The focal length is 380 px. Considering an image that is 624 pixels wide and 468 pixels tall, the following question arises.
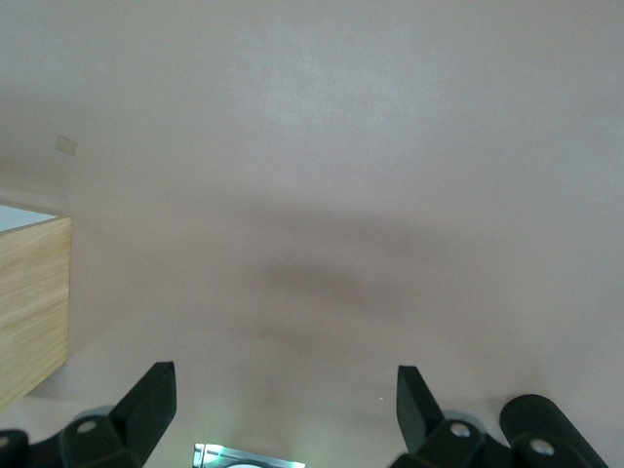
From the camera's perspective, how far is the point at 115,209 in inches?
22.23

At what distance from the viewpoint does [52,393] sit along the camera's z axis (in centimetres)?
64.8

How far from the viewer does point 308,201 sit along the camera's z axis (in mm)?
545

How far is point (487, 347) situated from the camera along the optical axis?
1.905 ft

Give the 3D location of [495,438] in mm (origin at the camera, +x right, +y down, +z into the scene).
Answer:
(299, 335, 616)

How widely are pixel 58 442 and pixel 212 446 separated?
0.64 meters

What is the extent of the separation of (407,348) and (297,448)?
262 millimetres

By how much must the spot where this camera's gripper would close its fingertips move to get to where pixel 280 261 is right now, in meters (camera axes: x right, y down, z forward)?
(-0.040, -0.020, 0.405)

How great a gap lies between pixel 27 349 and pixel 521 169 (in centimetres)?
73.0

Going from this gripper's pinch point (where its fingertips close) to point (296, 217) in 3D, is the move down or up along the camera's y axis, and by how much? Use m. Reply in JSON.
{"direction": "up", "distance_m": 0.085}

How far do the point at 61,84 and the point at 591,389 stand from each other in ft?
3.01

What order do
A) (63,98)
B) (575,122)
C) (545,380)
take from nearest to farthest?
1. (575,122)
2. (63,98)
3. (545,380)

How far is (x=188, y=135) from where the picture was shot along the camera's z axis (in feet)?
1.75

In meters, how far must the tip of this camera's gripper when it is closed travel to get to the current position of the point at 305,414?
0.52

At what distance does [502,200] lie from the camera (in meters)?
0.53

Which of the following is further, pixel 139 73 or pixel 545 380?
pixel 545 380

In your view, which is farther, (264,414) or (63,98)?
(264,414)

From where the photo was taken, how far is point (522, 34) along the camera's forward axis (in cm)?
47.8

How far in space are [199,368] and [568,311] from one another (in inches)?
22.95

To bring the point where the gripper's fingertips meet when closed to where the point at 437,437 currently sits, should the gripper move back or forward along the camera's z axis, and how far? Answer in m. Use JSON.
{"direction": "back", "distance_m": 0.058}

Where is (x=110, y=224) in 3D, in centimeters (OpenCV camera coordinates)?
(-31.0, -1.6, 57.1)

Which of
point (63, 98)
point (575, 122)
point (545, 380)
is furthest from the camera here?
point (545, 380)

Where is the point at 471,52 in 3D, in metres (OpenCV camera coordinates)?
(0.204, -0.238, 0.486)

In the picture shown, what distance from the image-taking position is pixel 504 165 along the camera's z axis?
0.52 metres

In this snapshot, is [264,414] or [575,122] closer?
[575,122]

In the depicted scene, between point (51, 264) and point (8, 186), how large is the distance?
144mm

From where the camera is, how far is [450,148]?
51.6 cm
